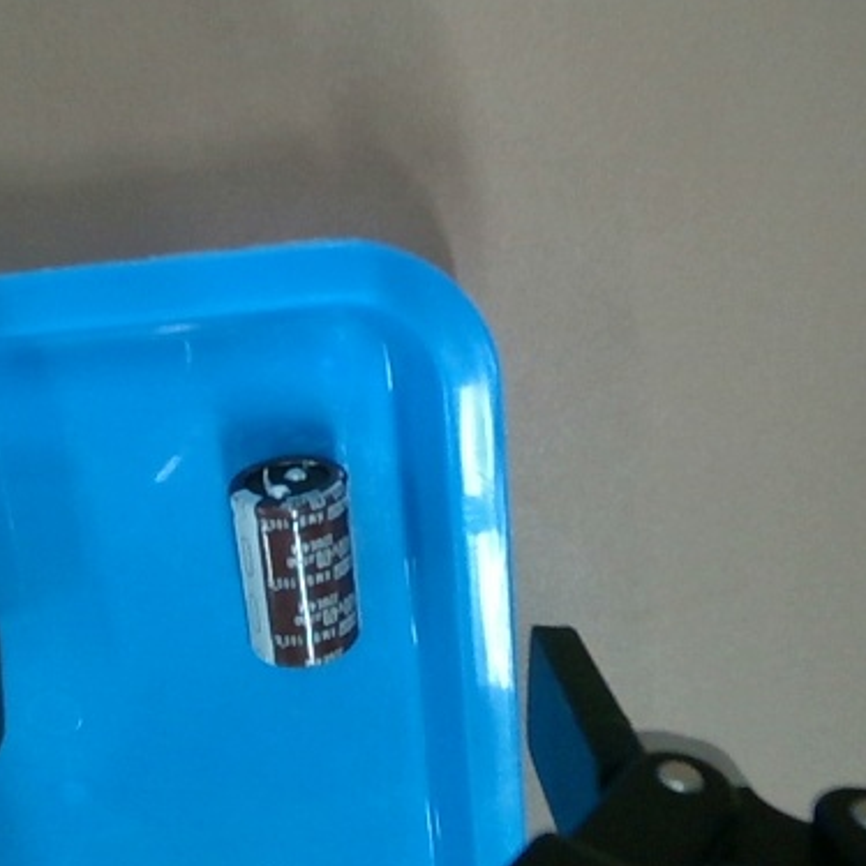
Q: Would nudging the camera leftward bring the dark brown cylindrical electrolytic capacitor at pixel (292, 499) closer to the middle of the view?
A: yes
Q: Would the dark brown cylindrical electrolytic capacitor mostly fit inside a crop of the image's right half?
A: no
